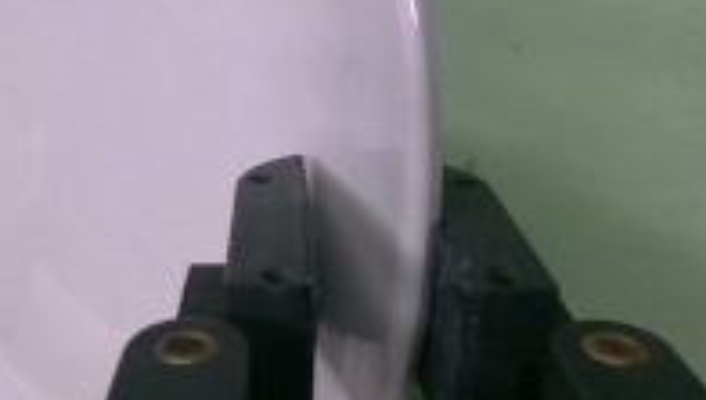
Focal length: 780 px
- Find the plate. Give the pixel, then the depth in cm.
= 106,19, 14.8 cm
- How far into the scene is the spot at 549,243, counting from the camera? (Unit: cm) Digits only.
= 13.2
